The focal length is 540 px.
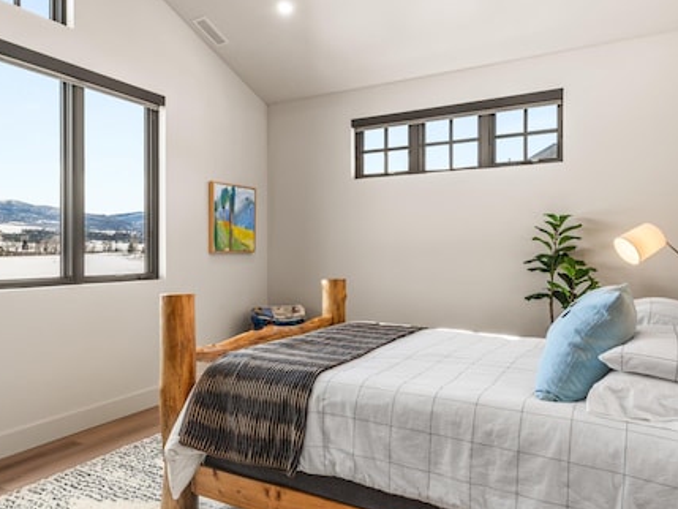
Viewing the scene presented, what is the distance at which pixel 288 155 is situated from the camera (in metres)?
5.30

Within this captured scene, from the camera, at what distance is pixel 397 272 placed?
482 cm

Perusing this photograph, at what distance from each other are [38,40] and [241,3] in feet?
5.19

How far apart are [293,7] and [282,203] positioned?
1853 millimetres

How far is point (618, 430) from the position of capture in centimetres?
159

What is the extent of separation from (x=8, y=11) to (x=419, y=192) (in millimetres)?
3264

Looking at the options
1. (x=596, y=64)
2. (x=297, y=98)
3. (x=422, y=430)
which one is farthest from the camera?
(x=297, y=98)

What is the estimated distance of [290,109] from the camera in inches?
209

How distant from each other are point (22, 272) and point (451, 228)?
10.6ft

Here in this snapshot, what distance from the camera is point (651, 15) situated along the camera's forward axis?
12.5 feet

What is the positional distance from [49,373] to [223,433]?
1.74m

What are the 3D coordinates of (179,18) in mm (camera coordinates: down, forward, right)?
(-1909, 4256, -1293)

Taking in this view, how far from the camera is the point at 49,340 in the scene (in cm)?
318

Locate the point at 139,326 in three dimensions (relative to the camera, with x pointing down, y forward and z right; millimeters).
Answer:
(531, 3853, -1471)

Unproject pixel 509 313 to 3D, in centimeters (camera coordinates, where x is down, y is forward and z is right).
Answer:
(46, 440, 132)

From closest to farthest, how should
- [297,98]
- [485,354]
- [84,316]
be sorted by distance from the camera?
[485,354] → [84,316] → [297,98]

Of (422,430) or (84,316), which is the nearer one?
(422,430)

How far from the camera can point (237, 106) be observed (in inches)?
196

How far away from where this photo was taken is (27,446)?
301 centimetres

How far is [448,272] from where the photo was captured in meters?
4.62

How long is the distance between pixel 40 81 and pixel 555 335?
10.6 feet

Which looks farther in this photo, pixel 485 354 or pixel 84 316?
pixel 84 316

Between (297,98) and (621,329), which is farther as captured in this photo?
(297,98)
